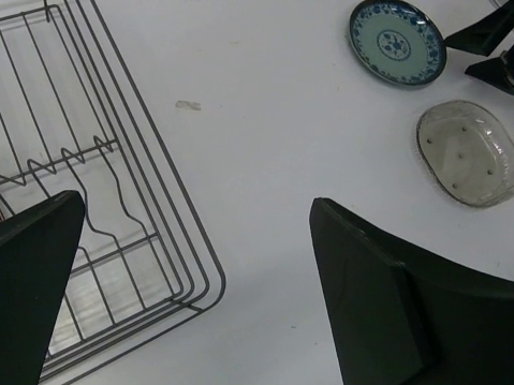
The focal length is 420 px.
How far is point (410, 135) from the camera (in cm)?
55.0
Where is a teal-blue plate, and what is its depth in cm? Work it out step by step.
Location: (396, 40)
Edges: (359, 4), (434, 79)
Size in pixels = √((434 - 359)² + (79 - 4)²) = 106 px
Physical size ≈ 15.0 cm
Distance from the camera = focal length × physical size / size in pixels = 420 × 15.0 / 106 = 59.4 cm
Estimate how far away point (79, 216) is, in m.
0.153
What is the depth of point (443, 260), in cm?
8.7
